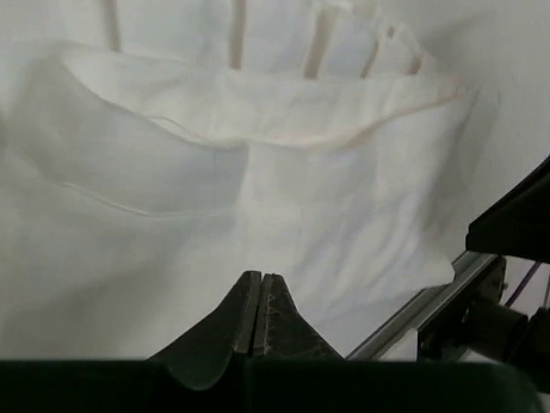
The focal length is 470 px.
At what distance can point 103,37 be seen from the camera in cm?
18.5

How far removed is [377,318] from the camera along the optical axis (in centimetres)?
40.9

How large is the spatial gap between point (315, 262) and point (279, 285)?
18.1 cm

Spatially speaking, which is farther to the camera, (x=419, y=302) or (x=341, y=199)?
(x=419, y=302)

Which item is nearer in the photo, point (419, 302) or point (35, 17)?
point (35, 17)

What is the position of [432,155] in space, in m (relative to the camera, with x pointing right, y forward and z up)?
(0.121, 0.361, 0.039)

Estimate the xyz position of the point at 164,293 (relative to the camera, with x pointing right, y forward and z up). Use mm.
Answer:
(-57, 239, -44)

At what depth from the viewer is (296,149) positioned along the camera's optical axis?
0.270 m

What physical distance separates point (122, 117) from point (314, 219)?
0.138 metres

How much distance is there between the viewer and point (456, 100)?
14.38 inches

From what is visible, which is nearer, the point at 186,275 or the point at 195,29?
the point at 195,29

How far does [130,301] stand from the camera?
22.7 cm

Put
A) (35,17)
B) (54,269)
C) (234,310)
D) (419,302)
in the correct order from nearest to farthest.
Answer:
(234,310)
(35,17)
(54,269)
(419,302)

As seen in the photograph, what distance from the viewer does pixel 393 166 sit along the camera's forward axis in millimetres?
334

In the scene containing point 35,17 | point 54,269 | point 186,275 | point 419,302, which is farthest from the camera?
point 419,302

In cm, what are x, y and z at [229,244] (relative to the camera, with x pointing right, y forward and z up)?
(-2.5, 25.6, -2.1)

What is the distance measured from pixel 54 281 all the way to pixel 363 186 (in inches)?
7.84

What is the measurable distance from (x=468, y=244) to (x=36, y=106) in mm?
272

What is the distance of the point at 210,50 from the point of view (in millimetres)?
221

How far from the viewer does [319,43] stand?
0.269 metres

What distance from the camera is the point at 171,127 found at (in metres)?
0.214

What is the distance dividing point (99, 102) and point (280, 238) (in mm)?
131

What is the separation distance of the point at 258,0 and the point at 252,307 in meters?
0.173
